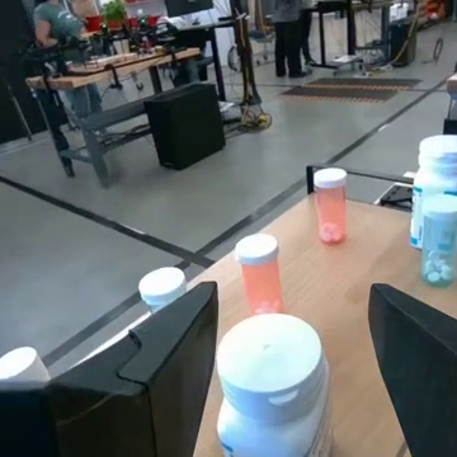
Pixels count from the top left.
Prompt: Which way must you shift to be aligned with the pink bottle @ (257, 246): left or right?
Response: left

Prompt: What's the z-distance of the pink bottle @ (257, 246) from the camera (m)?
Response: 0.250

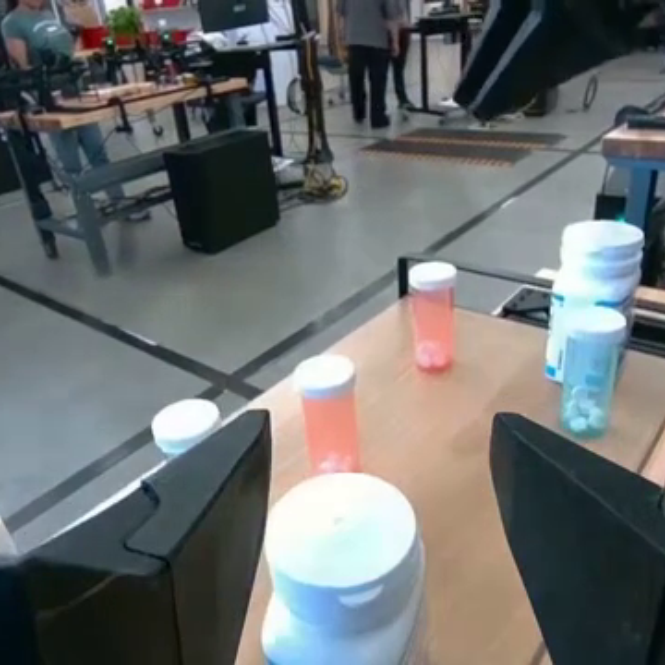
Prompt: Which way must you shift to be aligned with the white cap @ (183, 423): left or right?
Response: left

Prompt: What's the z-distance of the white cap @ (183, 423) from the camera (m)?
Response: 0.231

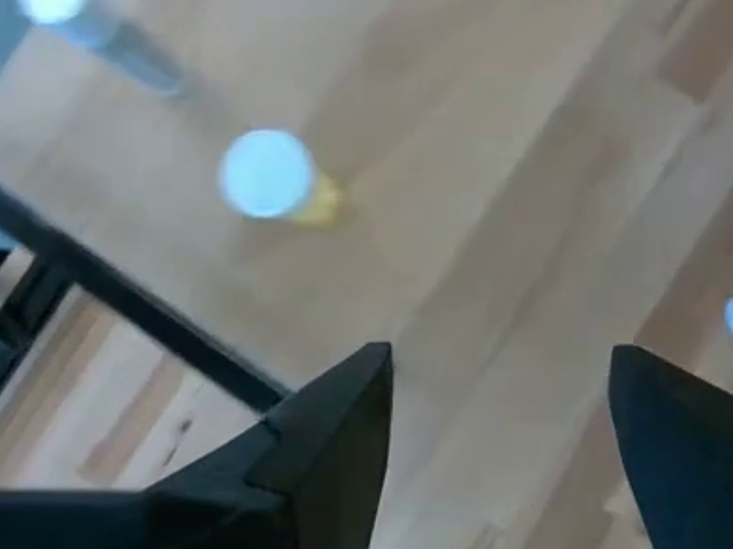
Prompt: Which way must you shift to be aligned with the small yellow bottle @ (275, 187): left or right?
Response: left

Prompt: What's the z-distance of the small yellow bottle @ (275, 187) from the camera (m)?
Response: 0.180

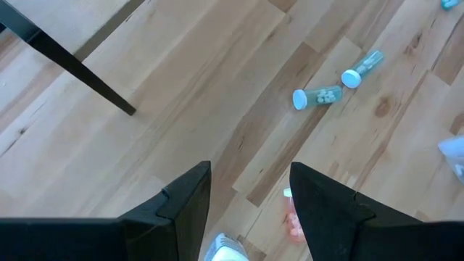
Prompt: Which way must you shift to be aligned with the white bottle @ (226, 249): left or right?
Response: left

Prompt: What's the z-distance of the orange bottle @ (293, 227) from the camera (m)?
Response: 0.297

